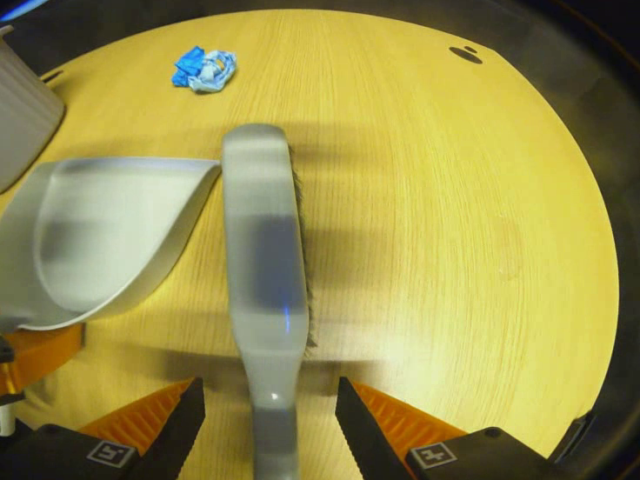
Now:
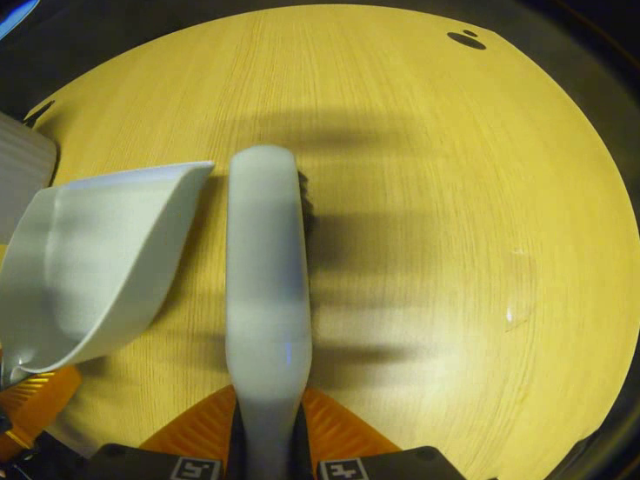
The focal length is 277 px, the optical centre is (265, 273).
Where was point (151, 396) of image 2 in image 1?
hidden
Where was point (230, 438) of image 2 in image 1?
on the gripper
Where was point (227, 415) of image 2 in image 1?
on the gripper
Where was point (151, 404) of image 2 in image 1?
hidden
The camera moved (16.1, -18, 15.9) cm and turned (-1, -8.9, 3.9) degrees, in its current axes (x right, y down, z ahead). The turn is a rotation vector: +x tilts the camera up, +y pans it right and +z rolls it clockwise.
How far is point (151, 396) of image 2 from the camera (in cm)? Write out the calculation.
Same point in image 1: hidden, so can't triangulate
Depth by eye ≈ 18.5 cm
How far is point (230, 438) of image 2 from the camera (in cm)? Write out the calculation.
Same point in image 1: it moves with the camera, so can't triangulate
Depth by eye ≈ 8.6 cm
